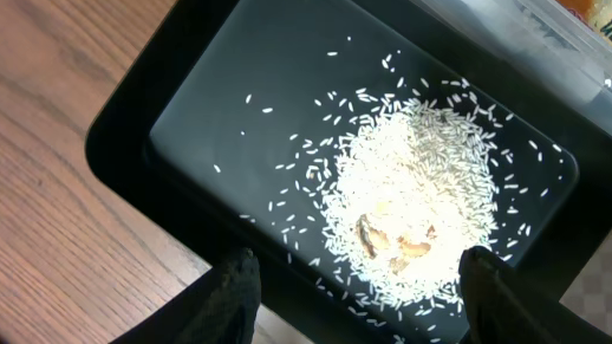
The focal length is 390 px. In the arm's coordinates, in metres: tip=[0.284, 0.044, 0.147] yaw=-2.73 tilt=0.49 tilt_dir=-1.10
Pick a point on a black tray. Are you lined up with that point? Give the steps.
Black tray: pixel (157, 168)
Spot straight below the gripper: (360, 192)
Error right in the image ≈ -0.138 m
Error up in the image ≈ 0.012 m
Image right, in the arm's axes = (cos(yaw), sin(yaw)) = (cos(-2.73), sin(-2.73)) = (-0.916, -0.400)
Image up, in the arm's axes = (-sin(yaw), cos(yaw)) = (0.400, -0.916)
Move = error right × image right + error up × image up = -0.138 × (-0.916, -0.400) + 0.012 × (0.400, -0.916) = (0.131, 0.044) m
New position = tip + move = (0.284, 0.044) + (0.131, 0.044) = (0.415, 0.088) m
Length of the move = √(0.131² + 0.044²) = 0.138 m
Lined up (within 0.02 m)? 0.138 ≥ 0.02, so no
